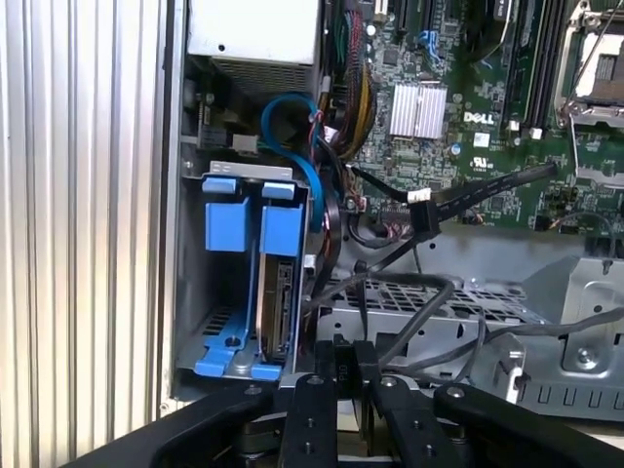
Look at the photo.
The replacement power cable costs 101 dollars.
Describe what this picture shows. A black gripper reaches over an open desktop computer, with its circuit board, cables and drive bay in view.
Give me the range from the camera to the point at (488,21). Give it in centimetres. 25.6 centimetres
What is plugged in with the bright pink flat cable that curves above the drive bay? The flat cable curving above the drive bay is blue, not pink.
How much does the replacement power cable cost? It costs 101 dollars.
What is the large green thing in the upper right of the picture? A computer motherboard
Where along the depth axis is the disk at pixel (278,303), counting from the camera (centimetres)? 22.2 centimetres
